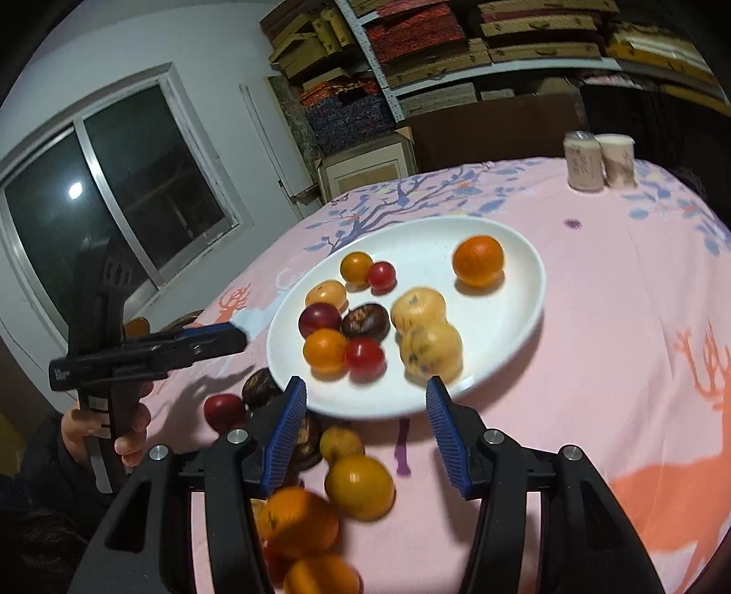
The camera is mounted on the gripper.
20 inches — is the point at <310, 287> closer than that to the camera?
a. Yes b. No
a. Yes
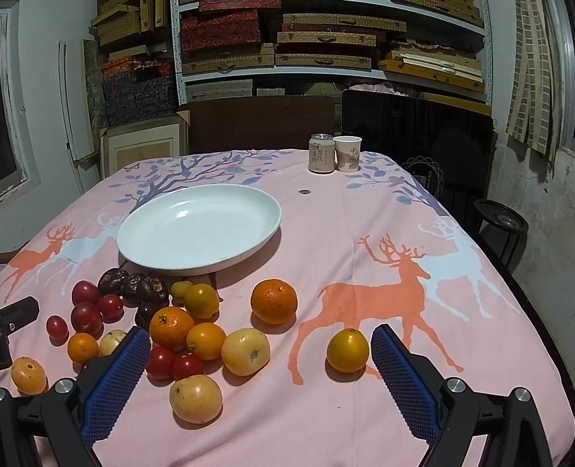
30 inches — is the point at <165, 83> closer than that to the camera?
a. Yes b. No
b. No
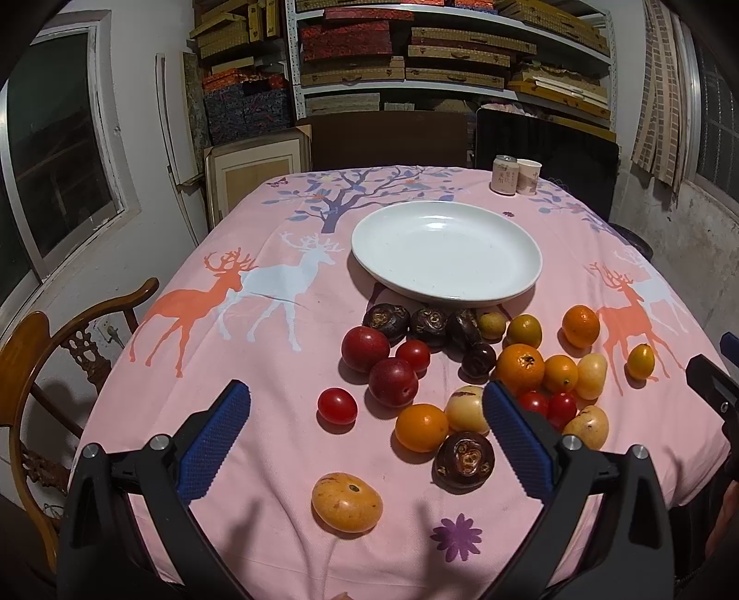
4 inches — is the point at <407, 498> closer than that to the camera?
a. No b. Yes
a. No
